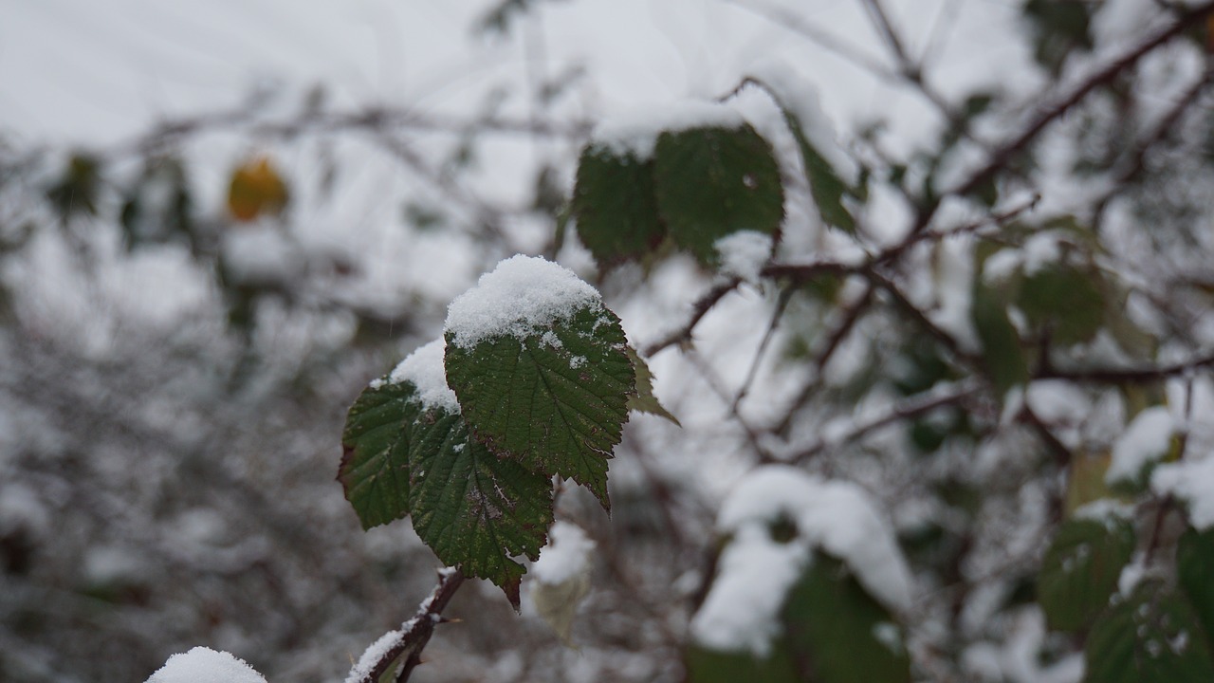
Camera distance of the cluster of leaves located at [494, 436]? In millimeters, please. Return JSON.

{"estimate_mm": 252}

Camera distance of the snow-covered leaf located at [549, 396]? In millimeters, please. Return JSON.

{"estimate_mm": 259}

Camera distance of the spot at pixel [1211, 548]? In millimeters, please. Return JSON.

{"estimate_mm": 381}

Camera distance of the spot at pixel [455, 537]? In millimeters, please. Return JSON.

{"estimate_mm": 258}

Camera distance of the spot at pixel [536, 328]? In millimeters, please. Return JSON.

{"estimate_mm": 263}

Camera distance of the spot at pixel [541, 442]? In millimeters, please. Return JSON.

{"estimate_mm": 255}

